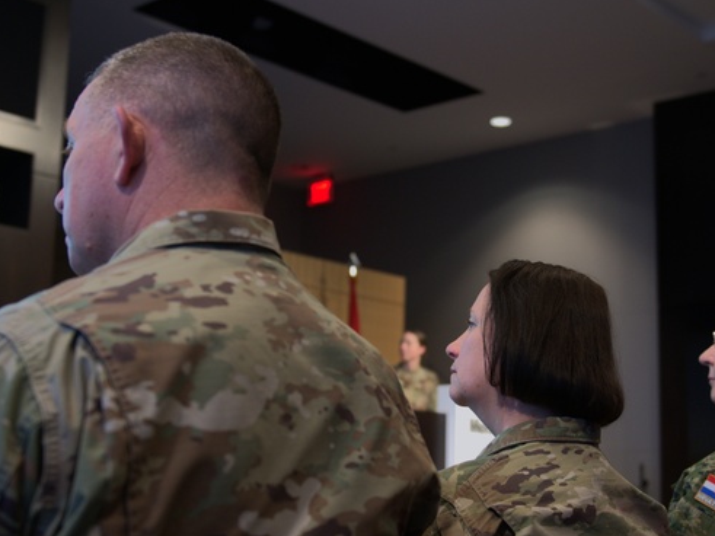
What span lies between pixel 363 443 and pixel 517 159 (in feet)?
29.4

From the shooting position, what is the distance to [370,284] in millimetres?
9617

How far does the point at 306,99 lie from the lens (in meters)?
8.59

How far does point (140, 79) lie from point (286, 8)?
611 centimetres

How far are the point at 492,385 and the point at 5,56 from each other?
385cm

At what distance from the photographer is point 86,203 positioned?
1.13 metres

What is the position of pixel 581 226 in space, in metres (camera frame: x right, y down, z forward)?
(1.93, -0.35, 9.16)

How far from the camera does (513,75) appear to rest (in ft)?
26.4

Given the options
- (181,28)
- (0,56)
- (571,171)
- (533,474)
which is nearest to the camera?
(533,474)

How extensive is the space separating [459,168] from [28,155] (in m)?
5.87

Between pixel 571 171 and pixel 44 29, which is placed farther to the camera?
pixel 571 171

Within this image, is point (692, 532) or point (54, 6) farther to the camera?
point (54, 6)

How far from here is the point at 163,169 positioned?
3.63 ft

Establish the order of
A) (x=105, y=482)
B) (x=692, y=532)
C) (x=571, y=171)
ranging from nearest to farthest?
(x=105, y=482), (x=692, y=532), (x=571, y=171)

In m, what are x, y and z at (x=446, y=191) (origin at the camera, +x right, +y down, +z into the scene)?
(0.85, -0.73, 10.19)

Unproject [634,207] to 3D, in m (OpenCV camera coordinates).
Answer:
(2.29, -0.50, 8.84)

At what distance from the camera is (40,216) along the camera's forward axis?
4.81 m

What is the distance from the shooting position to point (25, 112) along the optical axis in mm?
4864

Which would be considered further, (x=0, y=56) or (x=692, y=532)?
(x=0, y=56)

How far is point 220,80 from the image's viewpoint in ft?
3.75

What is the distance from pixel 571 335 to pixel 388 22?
230 inches

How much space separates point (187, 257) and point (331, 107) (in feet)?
25.9

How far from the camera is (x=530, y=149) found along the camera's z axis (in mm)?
9654
